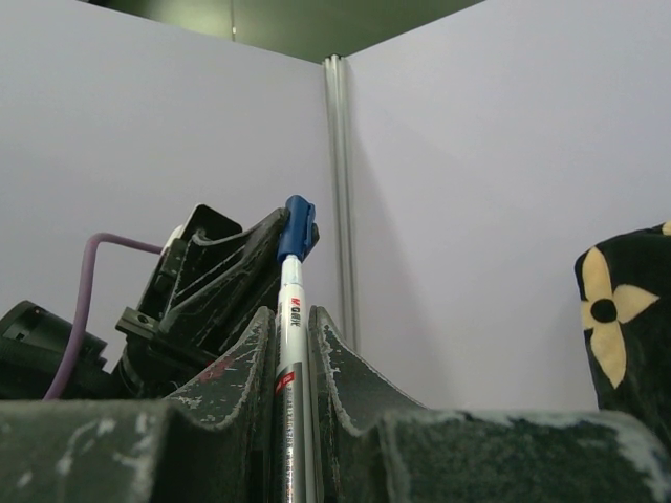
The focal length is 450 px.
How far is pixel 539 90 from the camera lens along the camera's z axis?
706mm

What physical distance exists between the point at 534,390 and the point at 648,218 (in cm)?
30.4

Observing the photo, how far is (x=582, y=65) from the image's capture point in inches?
26.21

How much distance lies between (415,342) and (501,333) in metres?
0.172

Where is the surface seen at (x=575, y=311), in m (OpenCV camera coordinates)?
(0.353, 0.089, 0.687)

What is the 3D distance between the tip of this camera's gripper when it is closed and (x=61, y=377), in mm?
183

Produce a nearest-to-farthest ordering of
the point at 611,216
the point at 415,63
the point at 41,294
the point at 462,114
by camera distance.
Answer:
the point at 41,294 < the point at 611,216 < the point at 462,114 < the point at 415,63

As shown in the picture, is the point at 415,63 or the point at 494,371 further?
the point at 415,63

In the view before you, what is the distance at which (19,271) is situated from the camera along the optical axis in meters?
0.576

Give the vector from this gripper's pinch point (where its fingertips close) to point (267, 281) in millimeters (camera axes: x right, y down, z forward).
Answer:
(-19, -7, 66)

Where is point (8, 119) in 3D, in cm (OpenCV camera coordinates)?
(-43.7, -17.6, 57.6)

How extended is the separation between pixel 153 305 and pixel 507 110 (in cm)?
66.9

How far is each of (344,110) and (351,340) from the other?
488mm

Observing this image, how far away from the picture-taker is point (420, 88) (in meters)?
0.846

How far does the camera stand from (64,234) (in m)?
0.616

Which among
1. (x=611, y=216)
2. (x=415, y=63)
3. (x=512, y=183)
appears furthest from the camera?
(x=415, y=63)

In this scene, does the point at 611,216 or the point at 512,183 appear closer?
the point at 611,216

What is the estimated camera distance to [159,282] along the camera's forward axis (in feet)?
0.856

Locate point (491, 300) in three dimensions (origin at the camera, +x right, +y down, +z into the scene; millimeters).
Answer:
(260, 82, 775)

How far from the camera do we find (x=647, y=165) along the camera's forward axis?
24.36 inches

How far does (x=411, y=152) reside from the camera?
867 millimetres

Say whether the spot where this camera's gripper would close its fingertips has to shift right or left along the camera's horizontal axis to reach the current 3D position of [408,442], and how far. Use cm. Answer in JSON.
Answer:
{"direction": "right", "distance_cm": 1.8}

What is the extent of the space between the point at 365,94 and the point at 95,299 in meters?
0.639

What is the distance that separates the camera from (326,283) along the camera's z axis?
0.956 meters

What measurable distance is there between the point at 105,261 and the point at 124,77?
11.31 inches

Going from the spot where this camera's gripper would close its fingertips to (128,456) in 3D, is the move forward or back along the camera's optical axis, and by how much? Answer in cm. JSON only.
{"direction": "back", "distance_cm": 11.8}
